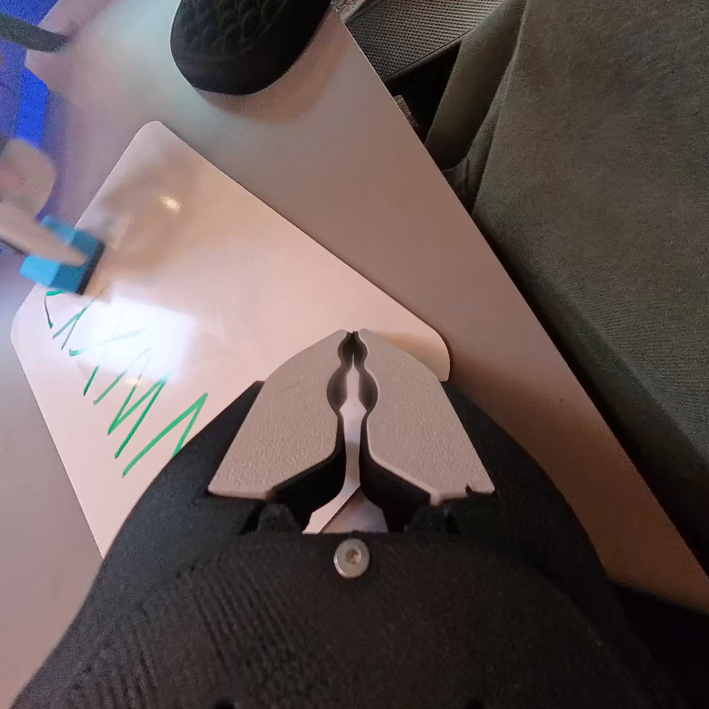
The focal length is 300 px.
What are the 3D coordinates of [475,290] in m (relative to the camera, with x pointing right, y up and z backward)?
(0.054, 0.029, -0.134)

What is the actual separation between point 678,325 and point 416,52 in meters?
0.308

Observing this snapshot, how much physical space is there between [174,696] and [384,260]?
15.1 centimetres

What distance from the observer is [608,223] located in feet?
0.334

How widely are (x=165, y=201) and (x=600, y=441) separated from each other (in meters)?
0.296

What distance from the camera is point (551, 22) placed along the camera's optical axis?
11.3 cm

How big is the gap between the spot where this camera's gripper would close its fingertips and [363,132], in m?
0.121

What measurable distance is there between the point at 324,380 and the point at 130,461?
174mm

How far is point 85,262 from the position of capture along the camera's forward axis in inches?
9.02

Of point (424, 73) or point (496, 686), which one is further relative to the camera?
point (424, 73)

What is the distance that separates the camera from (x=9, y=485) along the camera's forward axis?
0.763ft

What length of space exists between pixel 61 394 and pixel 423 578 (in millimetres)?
297

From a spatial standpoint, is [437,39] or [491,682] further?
[437,39]

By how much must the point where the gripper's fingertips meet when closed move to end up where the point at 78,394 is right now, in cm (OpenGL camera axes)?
(-20.3, -3.8, -7.6)

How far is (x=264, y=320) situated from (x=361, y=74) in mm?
158

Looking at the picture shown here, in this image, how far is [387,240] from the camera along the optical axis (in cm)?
15.3

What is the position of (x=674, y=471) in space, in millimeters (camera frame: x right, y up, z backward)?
(107, -39, -100)

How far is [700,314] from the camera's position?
3.41 inches

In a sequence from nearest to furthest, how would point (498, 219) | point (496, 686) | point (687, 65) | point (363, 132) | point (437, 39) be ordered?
point (496, 686) < point (687, 65) < point (498, 219) < point (363, 132) < point (437, 39)

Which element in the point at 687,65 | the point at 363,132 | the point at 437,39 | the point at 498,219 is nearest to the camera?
the point at 687,65

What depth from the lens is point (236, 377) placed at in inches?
6.75

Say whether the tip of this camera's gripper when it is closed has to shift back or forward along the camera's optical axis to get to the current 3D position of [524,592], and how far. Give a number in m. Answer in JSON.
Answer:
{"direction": "back", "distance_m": 0.098}

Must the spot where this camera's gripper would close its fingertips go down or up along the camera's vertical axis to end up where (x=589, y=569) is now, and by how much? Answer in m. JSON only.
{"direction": "down", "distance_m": 0.047}

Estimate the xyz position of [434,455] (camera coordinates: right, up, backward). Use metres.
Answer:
(0.019, -0.025, -0.072)

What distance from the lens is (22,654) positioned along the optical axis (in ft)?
0.645

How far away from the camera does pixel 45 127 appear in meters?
0.314
